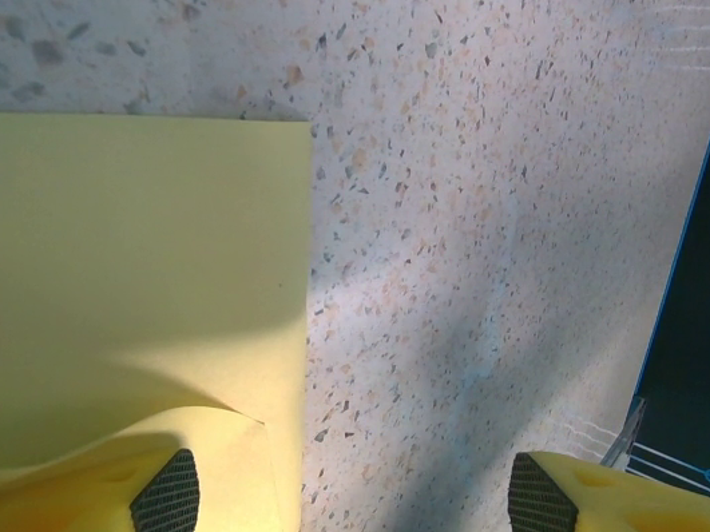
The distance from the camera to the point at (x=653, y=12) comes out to 24 cm.
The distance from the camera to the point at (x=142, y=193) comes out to 8 cm.
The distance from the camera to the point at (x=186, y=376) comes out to 9 cm.
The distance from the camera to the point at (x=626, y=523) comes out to 7 cm.
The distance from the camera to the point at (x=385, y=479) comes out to 16 cm.
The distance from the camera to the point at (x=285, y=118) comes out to 9 cm.
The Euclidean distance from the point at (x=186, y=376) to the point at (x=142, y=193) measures 3 cm.
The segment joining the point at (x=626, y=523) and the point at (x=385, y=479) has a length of 10 cm.
